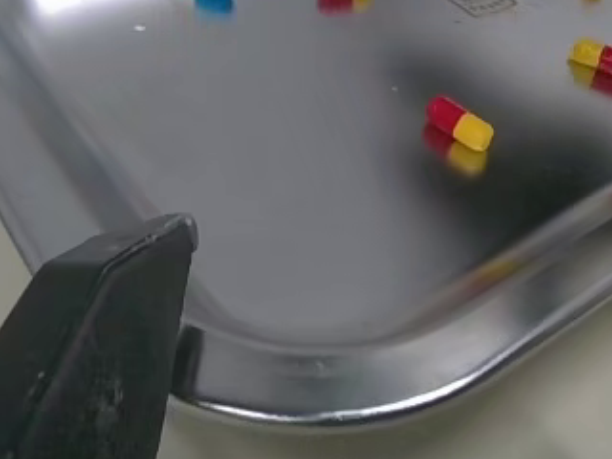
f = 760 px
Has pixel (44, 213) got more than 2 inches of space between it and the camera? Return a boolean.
true
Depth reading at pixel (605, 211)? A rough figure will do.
6 inches.
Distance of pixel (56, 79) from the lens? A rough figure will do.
7 inches.
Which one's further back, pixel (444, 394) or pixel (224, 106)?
I think pixel (224, 106).
